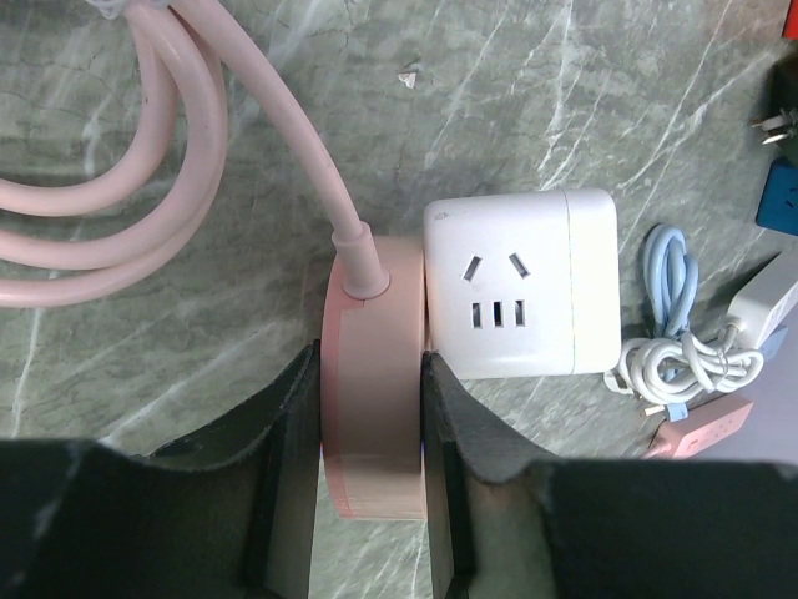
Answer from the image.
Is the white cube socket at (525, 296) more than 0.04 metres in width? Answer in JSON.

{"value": true}

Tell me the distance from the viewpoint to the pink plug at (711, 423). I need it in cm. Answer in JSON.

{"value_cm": 54.6}

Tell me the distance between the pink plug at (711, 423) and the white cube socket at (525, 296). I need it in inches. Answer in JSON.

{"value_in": 20.9}

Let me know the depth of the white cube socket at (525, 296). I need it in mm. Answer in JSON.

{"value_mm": 144}

